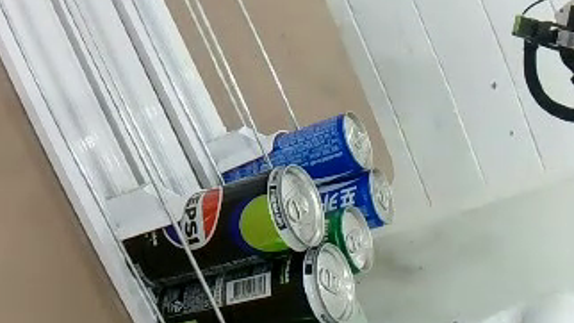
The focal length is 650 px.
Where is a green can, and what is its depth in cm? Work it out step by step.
Position in the image: (346, 223)
Opposite edges: (342, 209), (358, 271)
Apparent span = sqrt((358 - 342)**2 + (271 - 209)**2) = 64 px
Actual span ~ 4.8 cm
Distance = focal length * actual span / apparent span = 650 * 4.8 / 64 = 48.8 cm
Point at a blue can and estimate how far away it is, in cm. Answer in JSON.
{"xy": [330, 147], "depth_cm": 52.4}
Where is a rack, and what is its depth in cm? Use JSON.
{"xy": [88, 40], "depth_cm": 48.2}
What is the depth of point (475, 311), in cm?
202.2
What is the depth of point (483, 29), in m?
1.816
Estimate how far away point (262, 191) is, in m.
0.388
